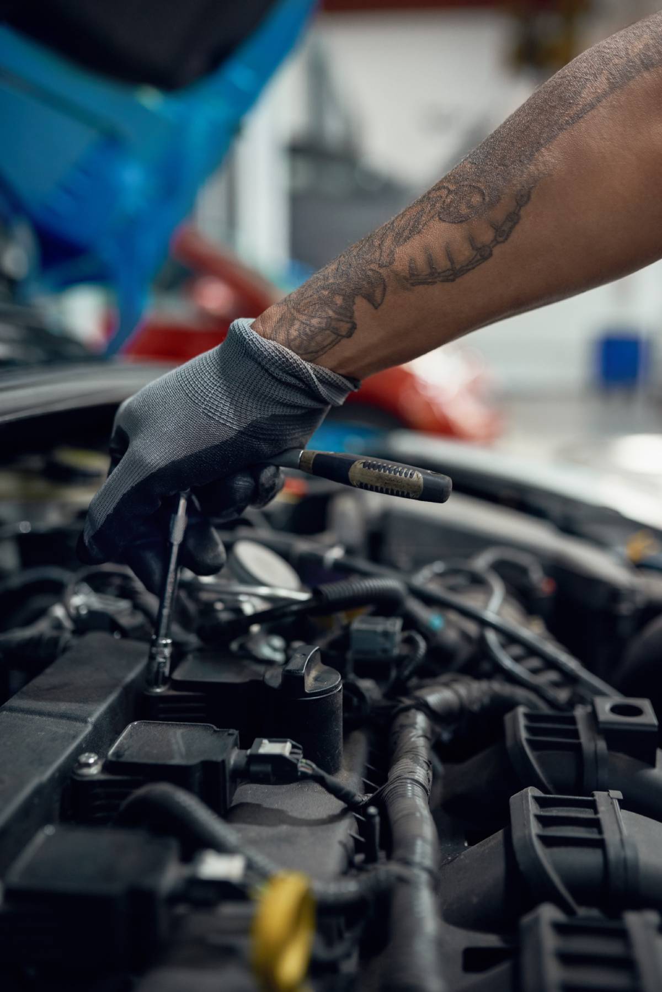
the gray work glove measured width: 10 centimeters
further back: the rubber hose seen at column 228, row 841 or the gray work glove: the gray work glove
